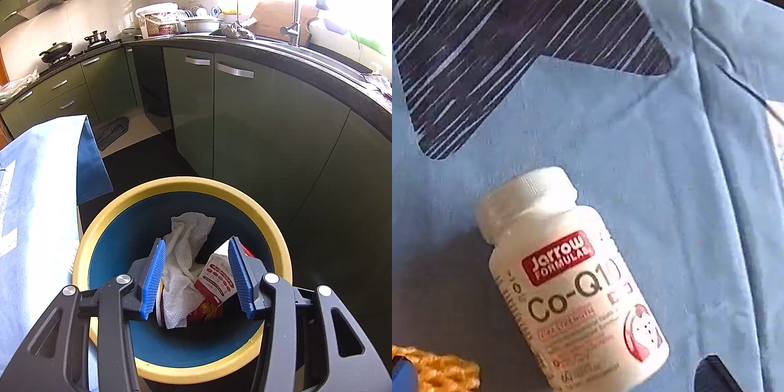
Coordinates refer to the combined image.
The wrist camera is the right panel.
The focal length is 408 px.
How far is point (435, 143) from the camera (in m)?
0.178
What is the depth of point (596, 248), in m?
0.138
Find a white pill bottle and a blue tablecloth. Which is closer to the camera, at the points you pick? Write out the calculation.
White pill bottle: pixel (573, 286), depth ~ 13.2 cm
Blue tablecloth: pixel (726, 167), depth ~ 21.1 cm
Compare the depths: 13.2 < 21.1
Closer to the camera: white pill bottle
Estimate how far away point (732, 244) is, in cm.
20.2
